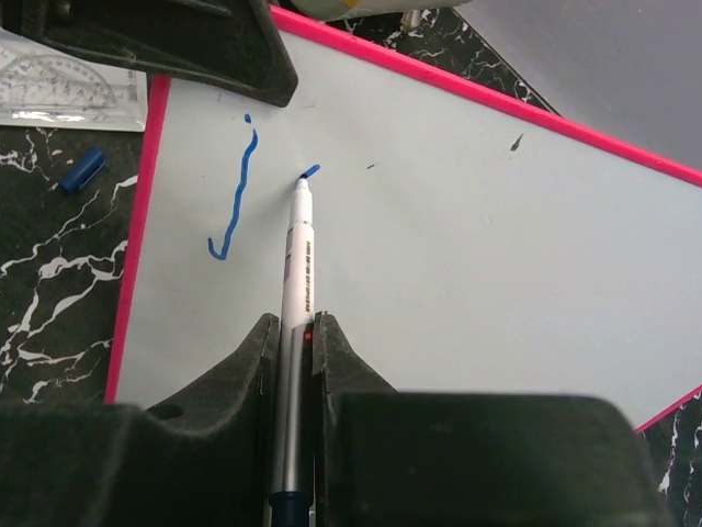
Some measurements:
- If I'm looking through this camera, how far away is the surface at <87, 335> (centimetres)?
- approx. 33.7 cm
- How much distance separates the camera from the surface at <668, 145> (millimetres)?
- approx. 605 mm
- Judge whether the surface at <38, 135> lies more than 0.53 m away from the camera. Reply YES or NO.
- NO
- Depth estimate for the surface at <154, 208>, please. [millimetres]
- approx. 192 mm
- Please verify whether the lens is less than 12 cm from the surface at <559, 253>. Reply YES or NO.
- NO
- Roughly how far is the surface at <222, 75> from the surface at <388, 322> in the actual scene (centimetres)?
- approx. 15.8 cm
